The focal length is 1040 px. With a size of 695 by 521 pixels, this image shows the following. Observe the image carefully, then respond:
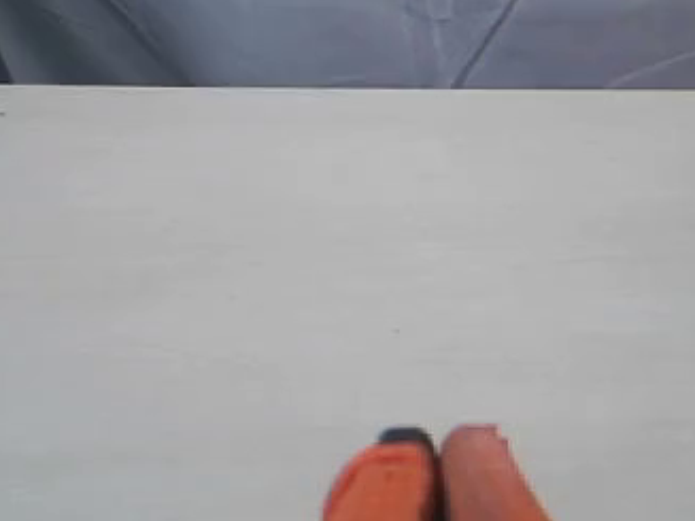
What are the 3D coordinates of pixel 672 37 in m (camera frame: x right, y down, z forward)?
(0.255, -0.176, 0.802)

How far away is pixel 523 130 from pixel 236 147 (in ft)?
0.579

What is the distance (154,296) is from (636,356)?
0.222 metres

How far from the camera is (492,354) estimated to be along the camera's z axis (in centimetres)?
45.8

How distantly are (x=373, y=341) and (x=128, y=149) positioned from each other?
8.97 inches

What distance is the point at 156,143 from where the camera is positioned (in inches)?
24.49

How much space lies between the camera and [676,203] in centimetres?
56.9

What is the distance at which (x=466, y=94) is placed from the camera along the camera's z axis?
68.6 cm

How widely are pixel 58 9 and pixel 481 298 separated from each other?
1.747 feet

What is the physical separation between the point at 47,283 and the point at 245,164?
0.144 m

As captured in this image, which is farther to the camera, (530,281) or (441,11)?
(441,11)

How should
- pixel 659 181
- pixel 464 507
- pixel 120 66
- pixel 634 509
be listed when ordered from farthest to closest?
pixel 120 66 > pixel 659 181 > pixel 634 509 > pixel 464 507

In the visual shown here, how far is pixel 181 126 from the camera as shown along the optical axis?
0.641 meters

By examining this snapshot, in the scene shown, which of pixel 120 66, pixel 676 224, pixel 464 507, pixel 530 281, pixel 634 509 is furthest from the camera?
pixel 120 66

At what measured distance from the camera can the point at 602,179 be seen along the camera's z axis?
589 millimetres

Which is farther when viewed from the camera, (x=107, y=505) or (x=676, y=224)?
(x=676, y=224)

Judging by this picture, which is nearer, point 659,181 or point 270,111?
point 659,181

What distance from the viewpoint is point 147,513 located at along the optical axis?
38.6 cm

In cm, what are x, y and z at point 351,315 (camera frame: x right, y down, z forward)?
(0.2, 2.5, 48.2)

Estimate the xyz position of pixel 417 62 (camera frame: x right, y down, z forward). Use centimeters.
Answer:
(5.6, -15.9, 83.2)

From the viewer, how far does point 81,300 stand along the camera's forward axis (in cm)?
49.3

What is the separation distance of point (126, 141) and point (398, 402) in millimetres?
276

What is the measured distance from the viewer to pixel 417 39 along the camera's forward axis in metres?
0.821
